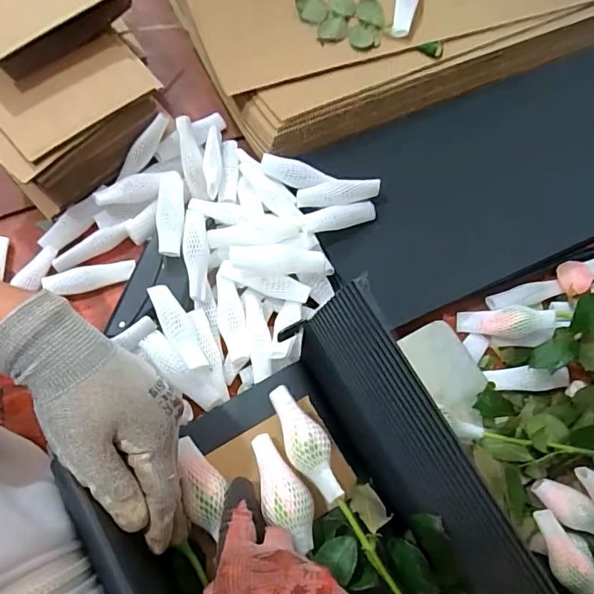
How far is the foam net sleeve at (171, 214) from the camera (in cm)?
46.6
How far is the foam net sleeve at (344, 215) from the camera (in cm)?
48.3
